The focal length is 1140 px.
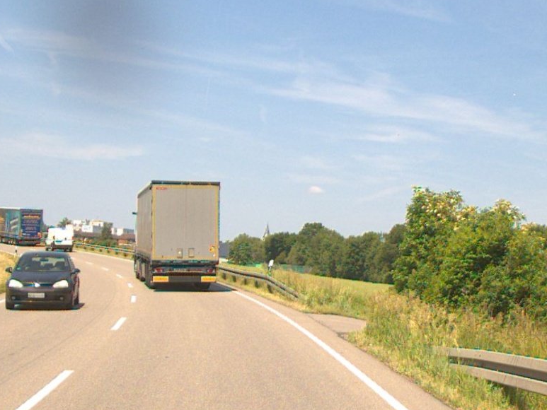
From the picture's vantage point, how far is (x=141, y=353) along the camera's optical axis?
17.8 metres

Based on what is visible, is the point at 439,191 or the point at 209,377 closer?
the point at 209,377

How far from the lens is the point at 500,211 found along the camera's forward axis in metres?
35.7

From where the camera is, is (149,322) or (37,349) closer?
(37,349)

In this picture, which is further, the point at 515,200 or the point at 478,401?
the point at 515,200

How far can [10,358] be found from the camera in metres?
16.9

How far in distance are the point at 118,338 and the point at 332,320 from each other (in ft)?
22.7

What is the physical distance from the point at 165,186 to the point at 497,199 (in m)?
12.6

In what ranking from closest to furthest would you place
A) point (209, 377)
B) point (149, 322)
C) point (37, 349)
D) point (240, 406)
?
point (240, 406) → point (209, 377) → point (37, 349) → point (149, 322)

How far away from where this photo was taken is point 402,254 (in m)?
36.1

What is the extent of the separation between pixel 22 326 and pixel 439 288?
39.9 feet

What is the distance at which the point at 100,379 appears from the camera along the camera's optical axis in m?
14.2

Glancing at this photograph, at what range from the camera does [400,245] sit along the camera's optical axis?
35899 mm

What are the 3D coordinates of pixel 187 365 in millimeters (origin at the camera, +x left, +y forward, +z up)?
(1192, 15926, -2137)

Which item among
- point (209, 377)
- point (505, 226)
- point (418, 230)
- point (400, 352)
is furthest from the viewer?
point (418, 230)

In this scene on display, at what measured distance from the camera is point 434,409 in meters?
11.4

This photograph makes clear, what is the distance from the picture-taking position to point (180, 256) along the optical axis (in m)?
41.9

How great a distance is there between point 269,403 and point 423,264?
75.4 ft

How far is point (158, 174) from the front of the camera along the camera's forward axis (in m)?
41.8

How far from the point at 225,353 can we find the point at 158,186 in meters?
24.7

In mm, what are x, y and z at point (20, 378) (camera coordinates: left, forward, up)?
(3148, 14216, -2054)

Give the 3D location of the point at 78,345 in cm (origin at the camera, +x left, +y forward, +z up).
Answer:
(322, 1898, -223)

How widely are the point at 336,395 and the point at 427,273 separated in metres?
21.4
